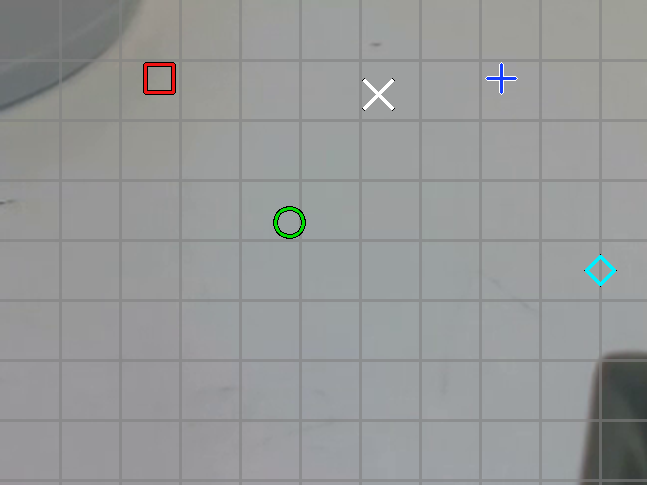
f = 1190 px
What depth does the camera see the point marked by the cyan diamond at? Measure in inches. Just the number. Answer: 13.4
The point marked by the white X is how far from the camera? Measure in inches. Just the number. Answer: 15.8
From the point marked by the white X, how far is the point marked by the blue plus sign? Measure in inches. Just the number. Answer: 1.7
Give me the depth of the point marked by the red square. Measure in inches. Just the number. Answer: 16.0
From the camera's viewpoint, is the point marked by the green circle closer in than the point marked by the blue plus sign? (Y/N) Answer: Y
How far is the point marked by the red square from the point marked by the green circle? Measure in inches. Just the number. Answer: 3.4
